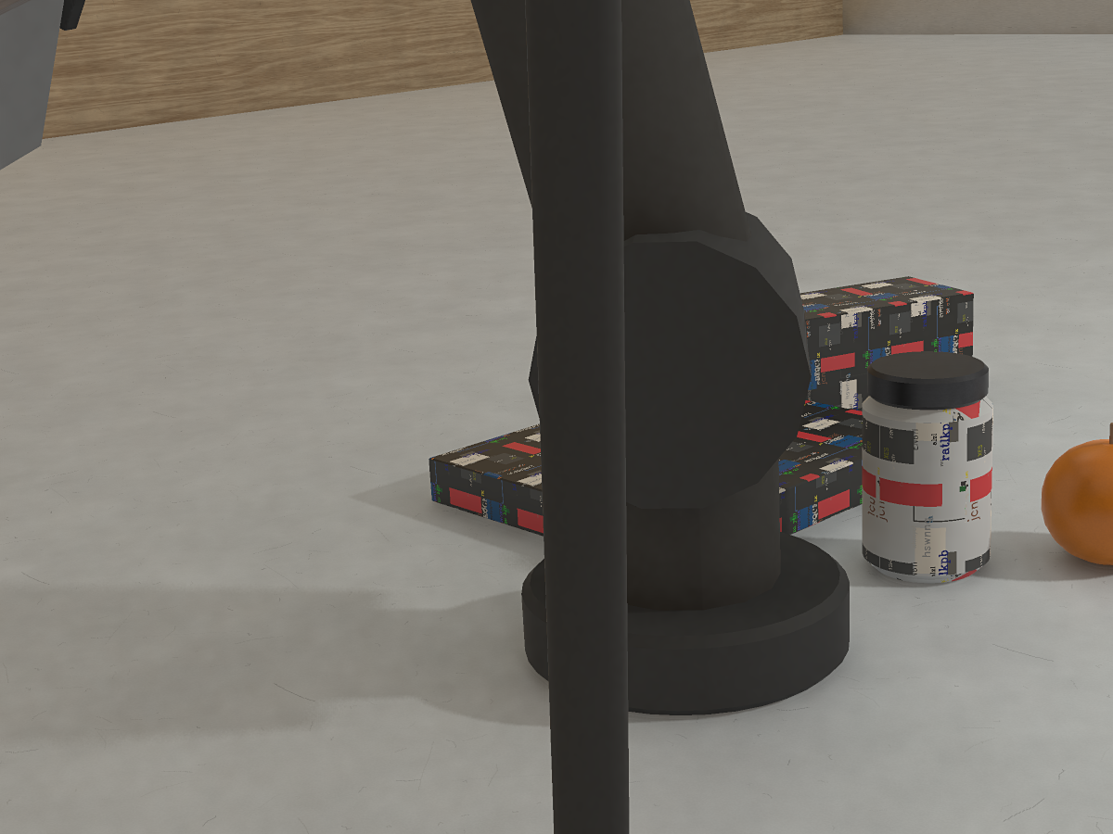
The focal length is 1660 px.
### Determine whether the surface at (583, 677) or the jar located at (927, 466) is closer to the camera.
The surface at (583, 677).

### camera to the surface at (584, 221) distance pls
(Unit: cm)
21.0 cm.

### I want to know how far the surface at (774, 272) is from the camera. (Unit: cm)
66.3 cm.

### From where this photo was taken, how far away is the surface at (583, 352) (cm)?
21.7 cm.

### Could you estimate how far the surface at (190, 236) is from the camera (cm)?
192.8 cm.

### How far away does the surface at (638, 398) sit from the point where this was shot (cm)?
64.8 cm.

